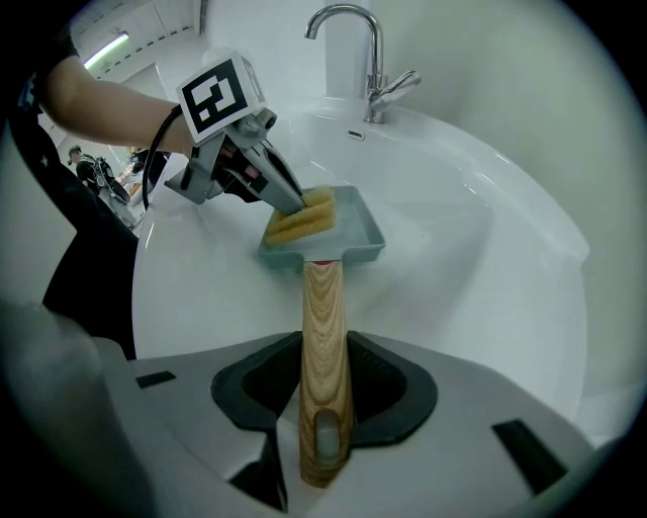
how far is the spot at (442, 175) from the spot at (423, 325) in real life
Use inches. 9.1 inches.
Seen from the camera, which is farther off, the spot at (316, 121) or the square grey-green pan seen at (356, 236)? The spot at (316, 121).
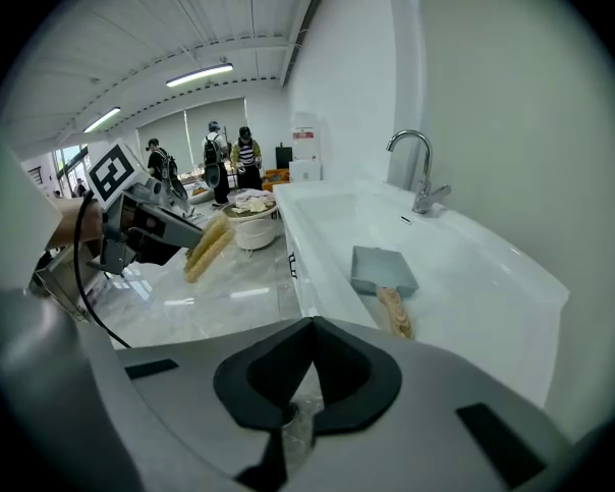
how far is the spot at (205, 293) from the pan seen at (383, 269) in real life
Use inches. 54.6 inches.
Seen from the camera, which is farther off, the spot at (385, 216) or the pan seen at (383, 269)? The spot at (385, 216).
